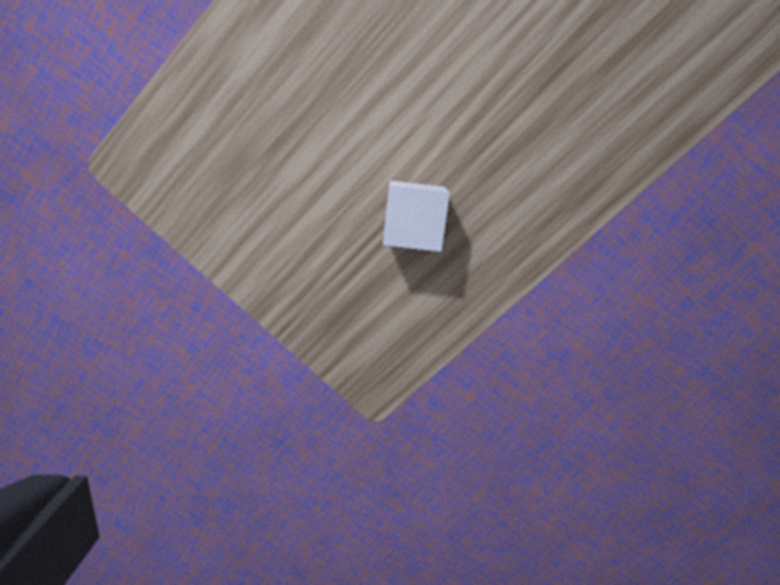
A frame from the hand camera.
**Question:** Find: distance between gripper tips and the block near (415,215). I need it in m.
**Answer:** 0.180

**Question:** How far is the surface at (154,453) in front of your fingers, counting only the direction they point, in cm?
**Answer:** 20.7

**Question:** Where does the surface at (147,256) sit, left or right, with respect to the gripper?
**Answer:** left

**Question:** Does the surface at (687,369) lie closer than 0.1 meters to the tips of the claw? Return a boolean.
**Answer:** False

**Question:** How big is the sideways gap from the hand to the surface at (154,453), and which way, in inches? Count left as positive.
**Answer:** 6.3

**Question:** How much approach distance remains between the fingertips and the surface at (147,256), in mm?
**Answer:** 209

